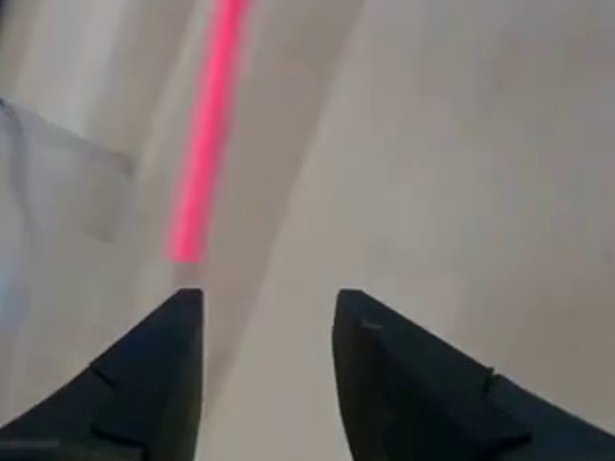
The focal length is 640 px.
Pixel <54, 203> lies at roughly 37.4 centimetres from the camera.
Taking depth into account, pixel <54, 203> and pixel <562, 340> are 28.3 centimetres apart.
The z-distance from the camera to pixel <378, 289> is 31.2 centimetres.
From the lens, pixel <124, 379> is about 7.0 centimetres away.
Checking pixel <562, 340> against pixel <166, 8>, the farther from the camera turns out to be pixel <166, 8>.
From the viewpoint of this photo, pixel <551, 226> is 29.2 centimetres away.
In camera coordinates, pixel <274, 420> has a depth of 32.4 centimetres.
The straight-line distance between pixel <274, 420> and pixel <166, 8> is 23.7 centimetres.
